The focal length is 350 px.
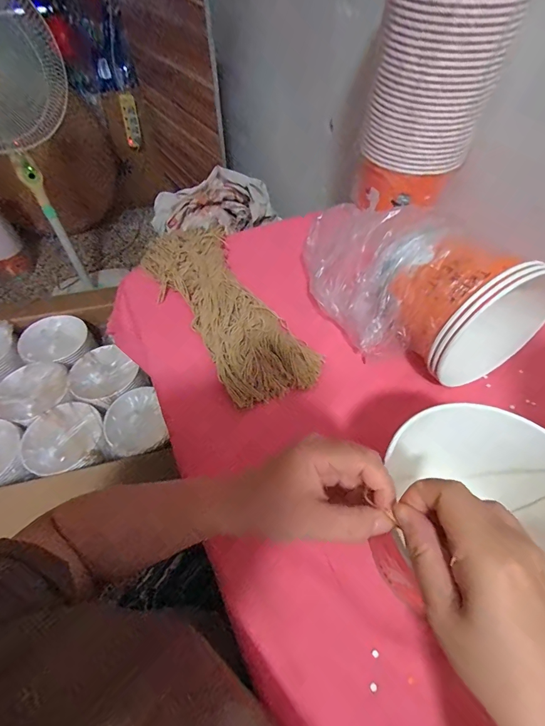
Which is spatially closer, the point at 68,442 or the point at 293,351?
the point at 293,351

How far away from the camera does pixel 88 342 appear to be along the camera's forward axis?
980 millimetres

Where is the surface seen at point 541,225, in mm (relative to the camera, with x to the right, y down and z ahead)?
(349, -178, 453)

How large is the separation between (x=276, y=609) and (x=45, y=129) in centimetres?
149.9

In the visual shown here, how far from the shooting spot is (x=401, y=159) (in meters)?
0.556

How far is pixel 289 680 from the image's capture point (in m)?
0.299

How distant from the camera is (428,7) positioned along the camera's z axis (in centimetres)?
44.6

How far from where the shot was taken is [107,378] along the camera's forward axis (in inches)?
34.57

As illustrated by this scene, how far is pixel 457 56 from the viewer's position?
46.8 cm

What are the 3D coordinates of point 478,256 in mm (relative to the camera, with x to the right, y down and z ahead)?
(240, -123, 407)

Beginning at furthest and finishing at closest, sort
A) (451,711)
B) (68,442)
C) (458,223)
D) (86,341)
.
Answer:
(86,341)
(68,442)
(458,223)
(451,711)

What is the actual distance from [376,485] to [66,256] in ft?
7.869

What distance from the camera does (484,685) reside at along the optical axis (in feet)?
0.511

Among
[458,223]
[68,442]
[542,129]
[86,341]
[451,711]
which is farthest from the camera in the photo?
[86,341]

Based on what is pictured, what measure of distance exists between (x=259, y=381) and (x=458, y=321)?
23.6 centimetres

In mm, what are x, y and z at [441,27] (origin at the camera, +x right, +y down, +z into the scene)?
(219, -436, 454)

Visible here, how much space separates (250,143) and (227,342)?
1.342 m

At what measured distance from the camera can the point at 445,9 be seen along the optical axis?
1.460 feet

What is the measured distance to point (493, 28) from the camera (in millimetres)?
440

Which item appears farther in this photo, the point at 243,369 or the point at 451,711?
the point at 243,369

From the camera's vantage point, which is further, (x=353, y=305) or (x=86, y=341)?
(x=86, y=341)

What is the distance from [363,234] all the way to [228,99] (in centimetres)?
121.2

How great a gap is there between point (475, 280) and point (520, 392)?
185 millimetres
